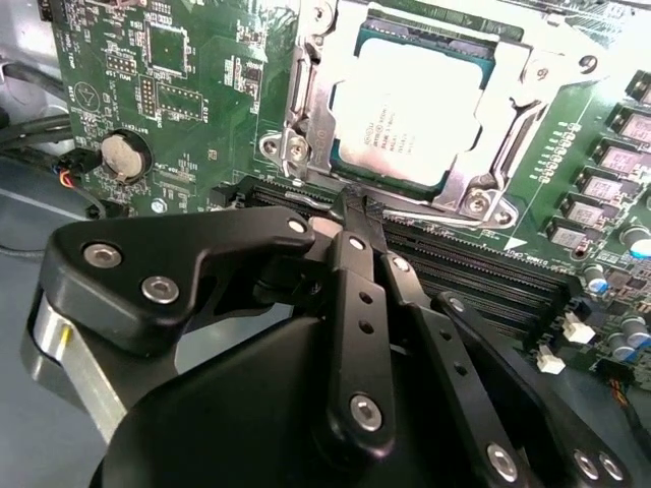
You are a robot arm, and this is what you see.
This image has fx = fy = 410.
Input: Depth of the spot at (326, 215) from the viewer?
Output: approx. 16.8cm
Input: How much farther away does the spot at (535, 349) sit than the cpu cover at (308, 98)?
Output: approx. 2.8cm
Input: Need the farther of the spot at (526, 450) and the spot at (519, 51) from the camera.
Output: the spot at (519, 51)
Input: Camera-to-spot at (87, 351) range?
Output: approx. 6.6cm
